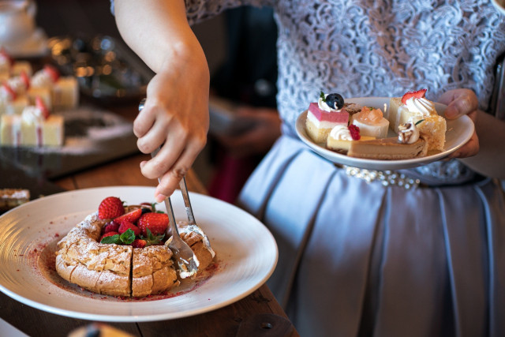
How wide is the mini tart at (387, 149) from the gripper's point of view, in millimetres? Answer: ~23 millimetres
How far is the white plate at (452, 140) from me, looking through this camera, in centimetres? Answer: ~89.6 centimetres
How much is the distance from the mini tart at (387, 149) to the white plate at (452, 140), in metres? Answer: ~0.096 metres
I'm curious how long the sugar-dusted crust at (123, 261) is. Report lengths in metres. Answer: ~0.168 metres
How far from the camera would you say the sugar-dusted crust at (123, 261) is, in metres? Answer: ~0.850 metres
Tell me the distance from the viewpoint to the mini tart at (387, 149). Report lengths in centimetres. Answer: ~84.9 centimetres
